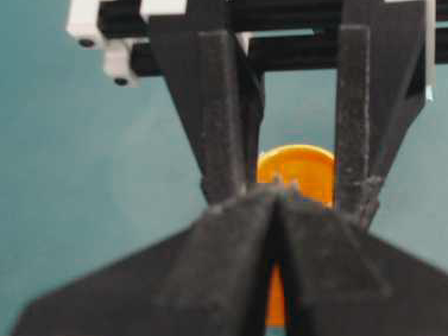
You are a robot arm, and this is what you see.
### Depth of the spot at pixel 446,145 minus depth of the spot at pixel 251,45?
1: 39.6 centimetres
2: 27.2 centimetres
2

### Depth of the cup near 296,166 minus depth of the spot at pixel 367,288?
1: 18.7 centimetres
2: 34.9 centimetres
2

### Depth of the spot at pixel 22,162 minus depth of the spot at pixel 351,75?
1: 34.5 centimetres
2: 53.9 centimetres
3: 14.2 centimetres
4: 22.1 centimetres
1

